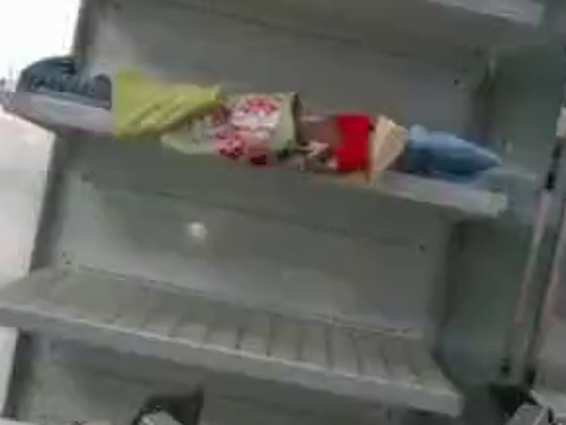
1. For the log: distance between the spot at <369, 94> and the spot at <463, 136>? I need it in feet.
0.8 ft
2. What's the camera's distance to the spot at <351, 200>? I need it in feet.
4.8 ft
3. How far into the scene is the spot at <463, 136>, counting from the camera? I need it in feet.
4.8 ft
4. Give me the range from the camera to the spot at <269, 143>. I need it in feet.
3.5 ft
